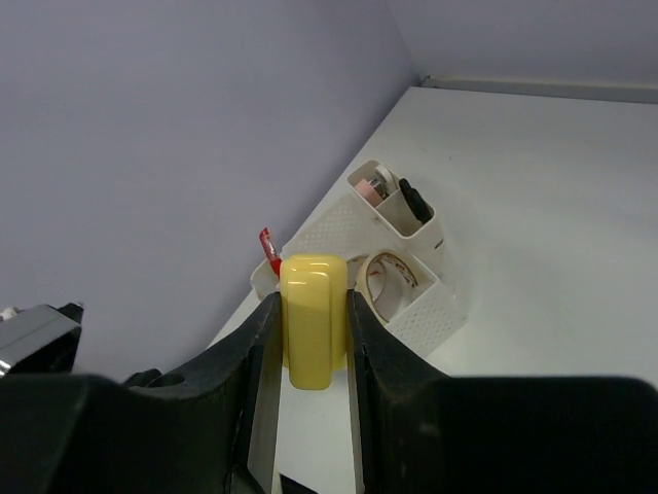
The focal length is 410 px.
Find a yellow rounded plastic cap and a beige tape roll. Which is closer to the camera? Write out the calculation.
Yellow rounded plastic cap: pixel (312, 319), depth ≈ 13.4 cm
Beige tape roll: pixel (389, 280), depth ≈ 49.8 cm
Depths: 13.4 < 49.8
Closer: yellow rounded plastic cap
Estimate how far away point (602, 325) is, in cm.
38.8
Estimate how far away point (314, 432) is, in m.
0.489
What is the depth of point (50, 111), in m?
0.455
